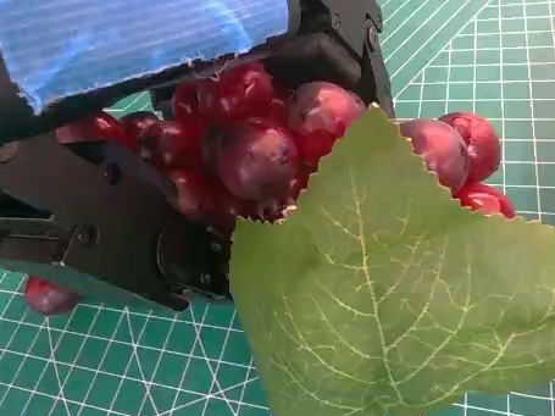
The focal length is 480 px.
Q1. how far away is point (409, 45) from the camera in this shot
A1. Somewhere near 20.5 cm.

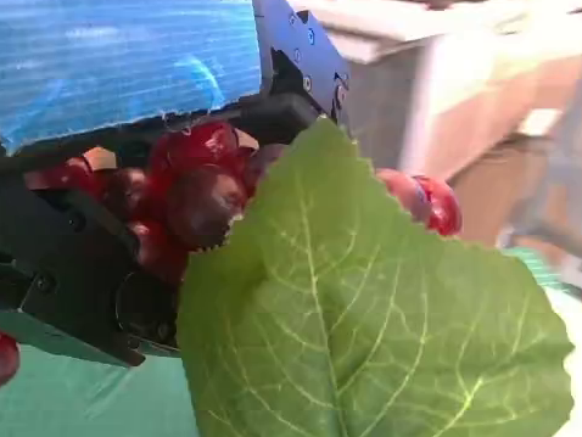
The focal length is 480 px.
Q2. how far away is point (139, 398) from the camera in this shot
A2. Somewhere near 30.6 cm.

